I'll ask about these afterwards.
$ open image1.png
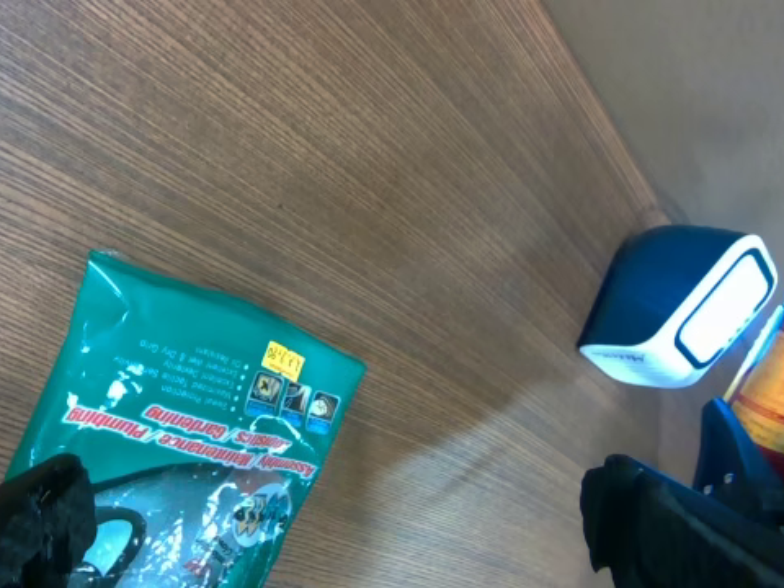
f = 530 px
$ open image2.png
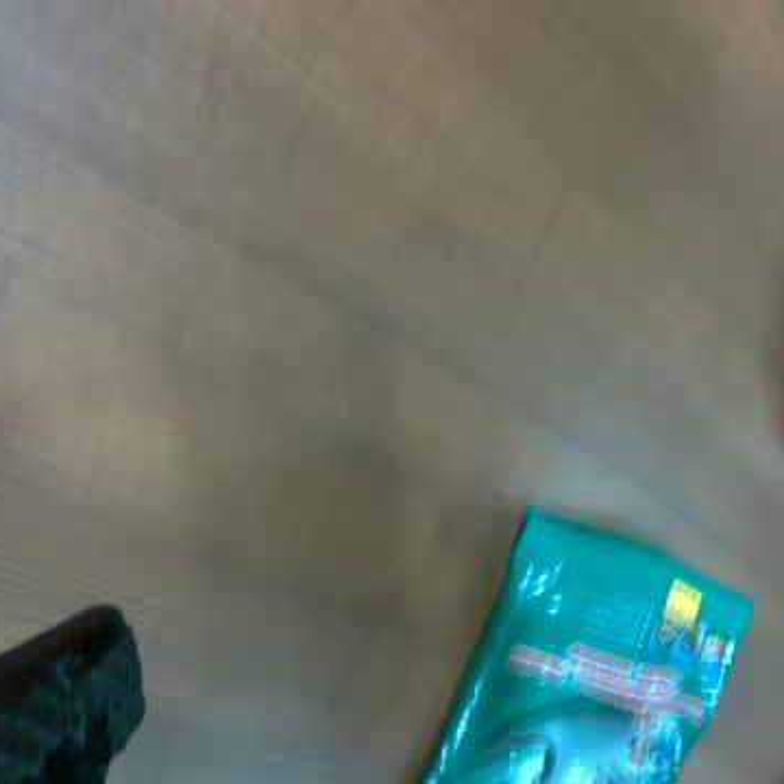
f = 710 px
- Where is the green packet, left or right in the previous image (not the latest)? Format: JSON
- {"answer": "left"}
